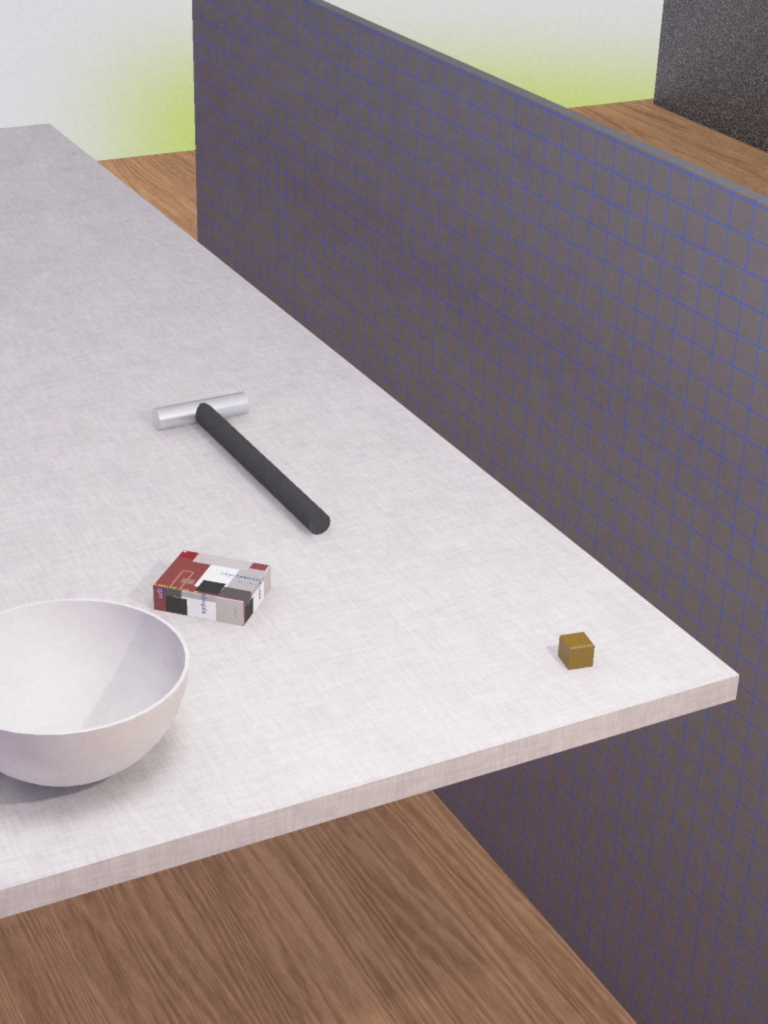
Input: Quick one: depth of the bowl at column 85, row 688?
[A] 0.78 m
[B] 5.06 m
[C] 1.46 m
[D] 2.71 m
Output: [C] 1.46 m
Input: Tell me the distance from the viewpoint to the hammer at column 242, row 451.
[A] 1.86 m
[B] 0.90 m
Output: [A] 1.86 m
Input: please estimate depth for the box at column 212, row 587
[A] 0.77 m
[B] 1.60 m
Output: [B] 1.60 m
Input: Point column 190, row 565 or point column 234, row 363: which one is nearer the camera?
[A] point column 190, row 565
[B] point column 234, row 363
Output: [A] point column 190, row 565
Input: Out of the block at column 576, row 650 and point column 177, row 420, which one is the farther away?
[A] the block at column 576, row 650
[B] point column 177, row 420
Output: [B] point column 177, row 420
Input: Let me know the depth of point column 298, row 507.
[A] 0.37 m
[B] 0.81 m
[C] 1.76 m
[D] 0.17 m
Output: [C] 1.76 m
